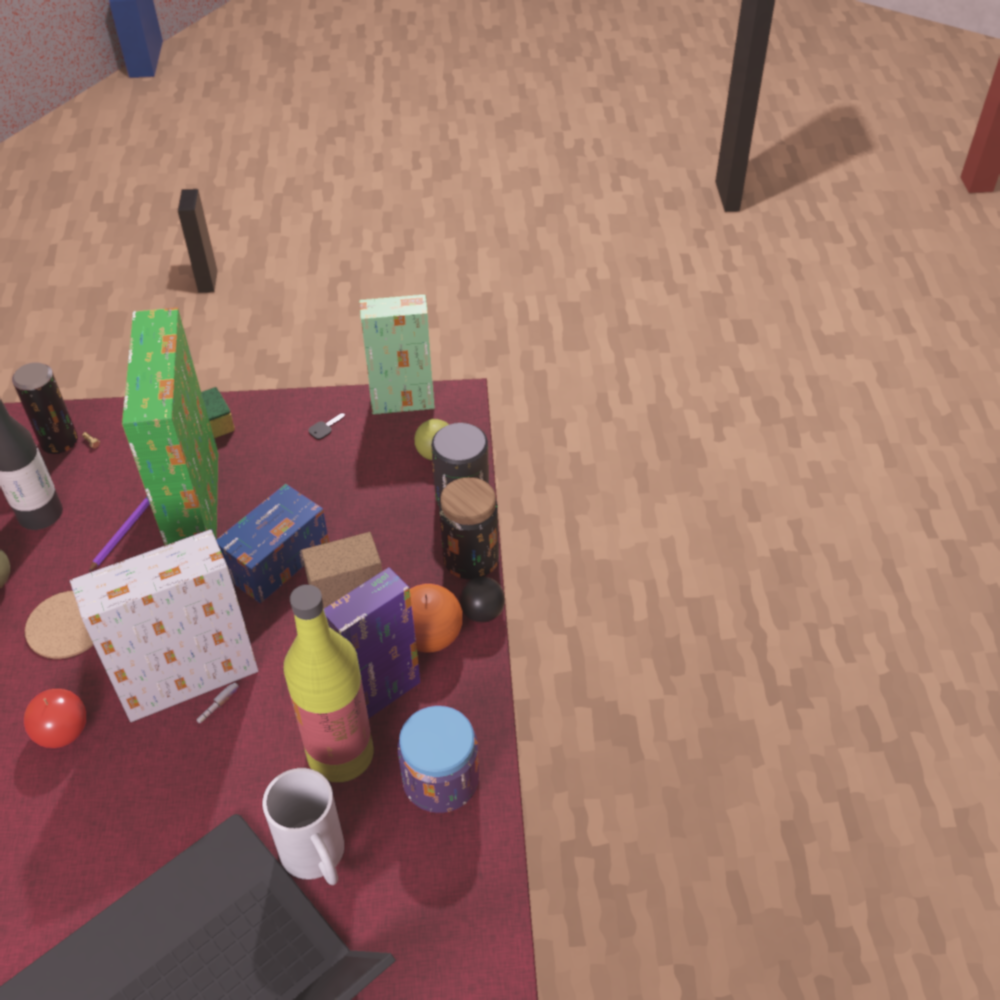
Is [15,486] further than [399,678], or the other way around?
[15,486]

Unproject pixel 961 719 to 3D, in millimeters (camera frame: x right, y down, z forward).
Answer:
(925, 440, 2400)

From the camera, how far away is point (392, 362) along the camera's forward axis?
1671 millimetres

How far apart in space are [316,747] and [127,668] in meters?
0.234

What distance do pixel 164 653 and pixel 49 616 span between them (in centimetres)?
24.6

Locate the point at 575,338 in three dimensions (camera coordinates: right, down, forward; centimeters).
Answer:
(19.9, -42.6, 316.1)

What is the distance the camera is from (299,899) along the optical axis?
1255 mm

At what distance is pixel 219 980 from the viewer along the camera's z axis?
47.26 inches

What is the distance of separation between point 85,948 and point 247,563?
46.8 centimetres

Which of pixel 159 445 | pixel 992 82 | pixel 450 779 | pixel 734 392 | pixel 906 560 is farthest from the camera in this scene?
pixel 992 82

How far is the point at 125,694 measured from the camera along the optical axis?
1370 mm

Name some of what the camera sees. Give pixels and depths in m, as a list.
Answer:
- can (458,455): 1.536 m
- bottle (327,692): 1.217 m

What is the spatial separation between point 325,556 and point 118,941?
47.9 centimetres

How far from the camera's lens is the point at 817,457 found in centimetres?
287.2

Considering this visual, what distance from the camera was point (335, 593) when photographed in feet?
4.779

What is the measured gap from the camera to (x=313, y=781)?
4.113ft

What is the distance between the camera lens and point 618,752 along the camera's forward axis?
2.359 m

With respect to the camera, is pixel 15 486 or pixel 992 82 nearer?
pixel 15 486
